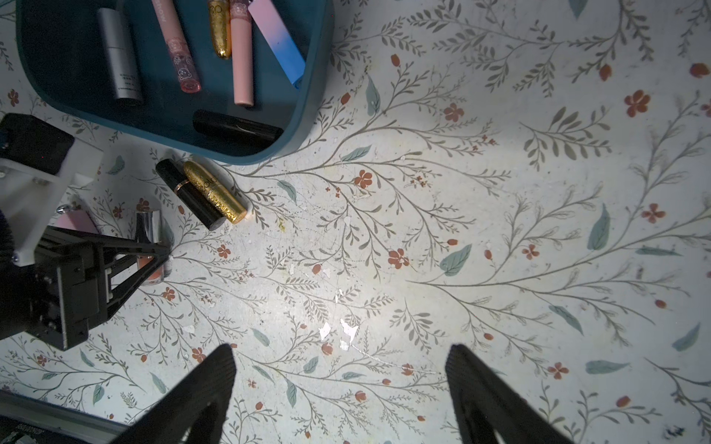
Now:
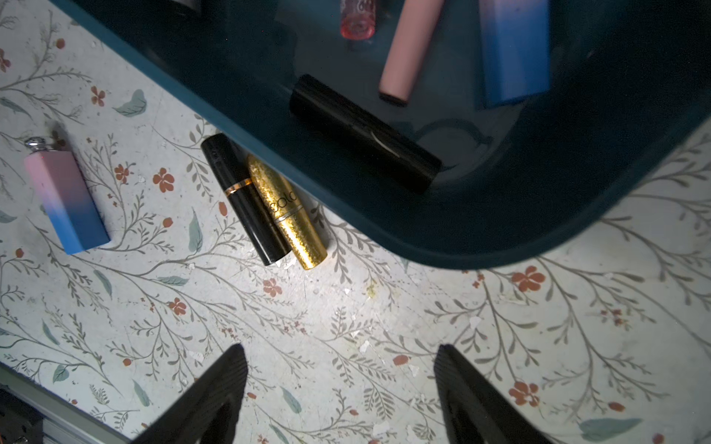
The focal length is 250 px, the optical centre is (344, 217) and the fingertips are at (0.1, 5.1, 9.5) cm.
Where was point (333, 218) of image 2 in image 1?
[244, 187]
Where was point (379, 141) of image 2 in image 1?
[241, 129]
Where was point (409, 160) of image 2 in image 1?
[259, 132]
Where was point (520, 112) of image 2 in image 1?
[305, 86]
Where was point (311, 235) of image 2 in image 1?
[230, 200]
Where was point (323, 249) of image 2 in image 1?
[242, 208]
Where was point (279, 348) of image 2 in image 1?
[240, 296]
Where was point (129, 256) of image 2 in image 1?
[130, 268]
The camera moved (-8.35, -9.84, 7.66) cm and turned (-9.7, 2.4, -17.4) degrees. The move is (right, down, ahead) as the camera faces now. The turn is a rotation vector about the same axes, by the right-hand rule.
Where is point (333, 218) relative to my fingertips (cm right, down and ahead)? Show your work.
In image 1: (244, 187)
Lens distortion: small
Without the rotation = (244, 187) rotated by (9.7, -2.4, 17.4) degrees = (248, 110)
Disparity in y = 110 - 218 = -108 px
Pixels from centre = 110 - 217 = -107 px
Depth = (focal length * move down - pixels from centre * move ahead) / disparity = (250 * (-9.84) - (-107) * 7.66) / (-108) = (-2460 - (-819.62)) / (-108) = -1640.38 / (-108) = 15.2 cm
Right of the camera = (x - centre x) * depth / focal length = (333 - 344) * 15.2 / 250 = -0.7 cm
Down from the camera = (y - centre y) * depth / focal length = (218 - 217) * 15.2 / 250 = 0.1 cm
Offset = (right, down, depth) - fingertips = (-0.7, 0.1, 15.2) - (0.1, 5.1, 9.5) = (-0.8, -5.0, 5.7) cm
Would the fingertips close on that exact spot? no
